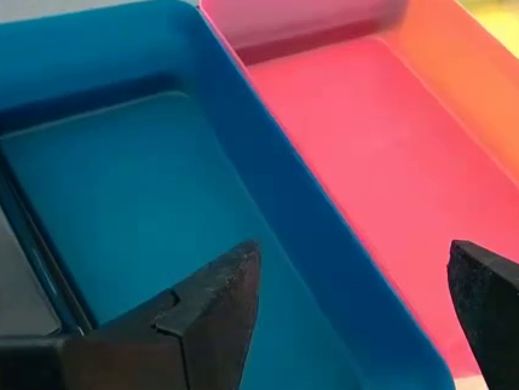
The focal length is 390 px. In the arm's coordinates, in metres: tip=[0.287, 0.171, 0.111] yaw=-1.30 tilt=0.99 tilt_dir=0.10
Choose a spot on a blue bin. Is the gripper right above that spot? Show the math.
Blue bin: pixel (107, 191)
Where the gripper would land: (279, 348)
Offset right in the image ~ -0.106 m
Offset up in the image ~ 0.079 m
Image right, in the arm's axes = (cos(yaw), sin(yaw)) = (cos(-1.30), sin(-1.30)) = (0.267, -0.964)
Image up, in the arm's axes = (-sin(yaw), cos(yaw)) = (0.964, 0.267)
Move = offset right * image right + offset up * image up = -0.106 * (0.267, -0.964) + 0.079 * (0.964, 0.267) = (0.048, 0.123) m
New position = tip + move = (0.287, 0.171) + (0.048, 0.123) = (0.335, 0.294) m
Length of the move = sqrt(0.048**2 + 0.123**2) = 0.132 m
Lined up (within 0.02 m)? 0.132 >= 0.02, so no
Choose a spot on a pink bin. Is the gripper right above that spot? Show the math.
Pink bin: pixel (410, 168)
Where the gripper would land: (279, 348)
Offset right in the image ~ 0.090 m
Offset up in the image ~ 0.129 m
Image right, in the arm's axes = (cos(yaw), sin(yaw)) = (cos(-1.30), sin(-1.30)) = (0.267, -0.964)
Image up, in the arm's axes = (-sin(yaw), cos(yaw)) = (0.964, 0.267)
Move = offset right * image right + offset up * image up = 0.090 * (0.267, -0.964) + 0.129 * (0.964, 0.267) = (0.148, -0.052) m
New position = tip + move = (0.287, 0.171) + (0.148, -0.052) = (0.435, 0.119) m
Length of the move = sqrt(0.148**2 + (-0.052)**2) = 0.157 m
Lined up (within 0.02 m)? 0.157 >= 0.02, so no
